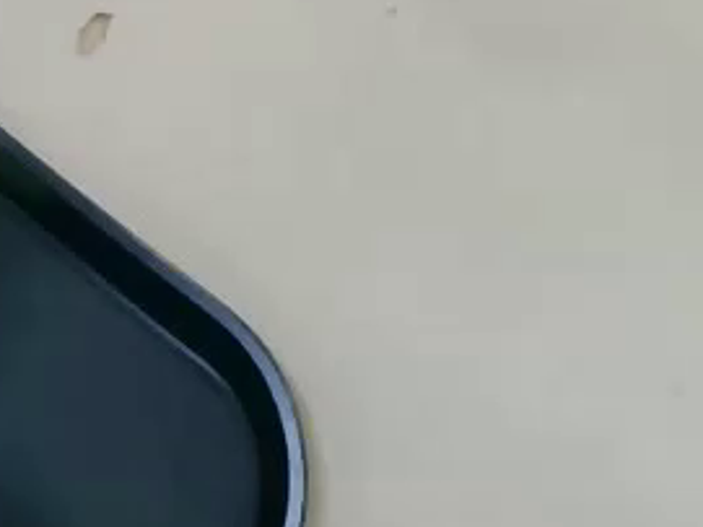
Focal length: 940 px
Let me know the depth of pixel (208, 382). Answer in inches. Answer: 10.2 in
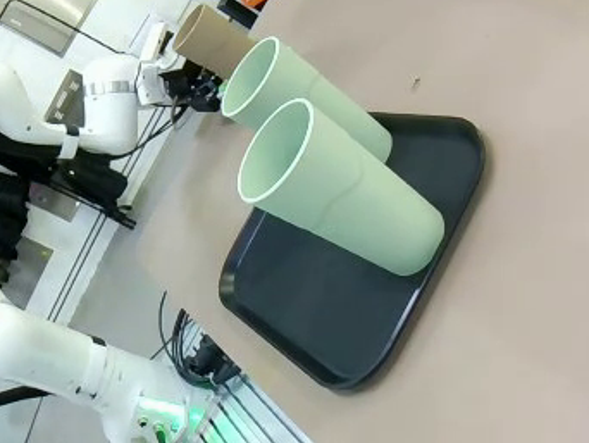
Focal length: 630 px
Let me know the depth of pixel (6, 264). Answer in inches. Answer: 147.4 in
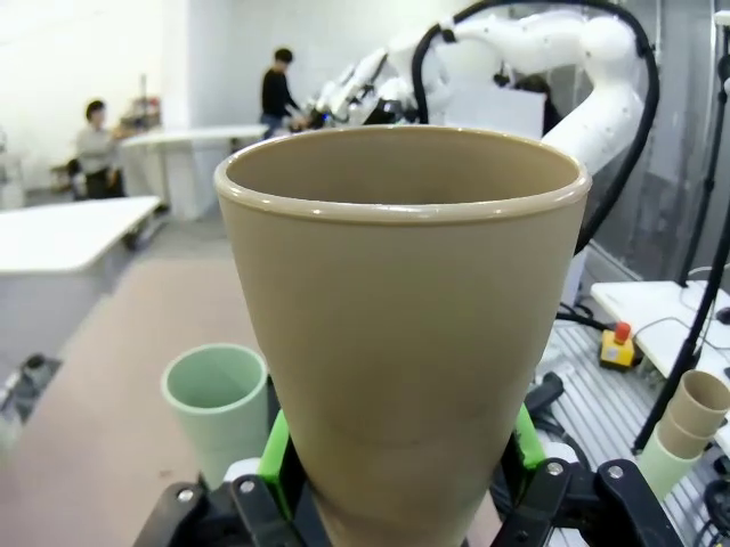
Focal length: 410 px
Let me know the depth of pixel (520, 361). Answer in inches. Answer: 3.2 in
